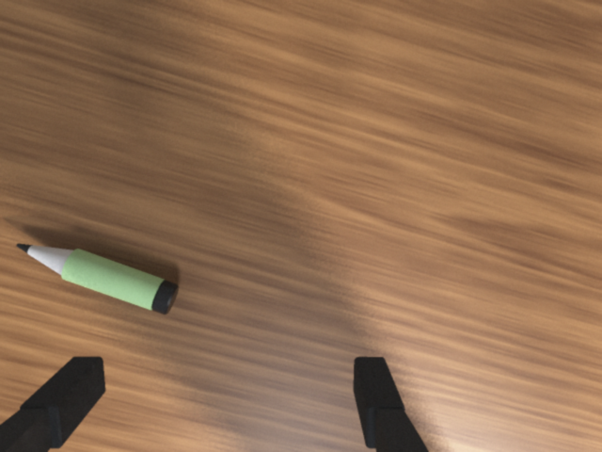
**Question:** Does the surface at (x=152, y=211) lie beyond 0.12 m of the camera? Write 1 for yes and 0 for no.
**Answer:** 1

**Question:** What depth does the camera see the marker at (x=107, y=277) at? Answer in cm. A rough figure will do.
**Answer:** 22 cm or so.

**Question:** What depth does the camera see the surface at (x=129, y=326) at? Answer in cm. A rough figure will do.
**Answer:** The camera is 24 cm from the surface at (x=129, y=326).

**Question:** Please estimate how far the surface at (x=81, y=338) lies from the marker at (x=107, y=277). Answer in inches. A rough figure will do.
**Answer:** Around 2 in, point to point.

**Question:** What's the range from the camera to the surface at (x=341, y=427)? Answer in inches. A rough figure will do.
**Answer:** Around 10 in.

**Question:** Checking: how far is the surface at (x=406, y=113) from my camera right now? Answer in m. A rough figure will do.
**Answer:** I'd estimate 0.23 m.

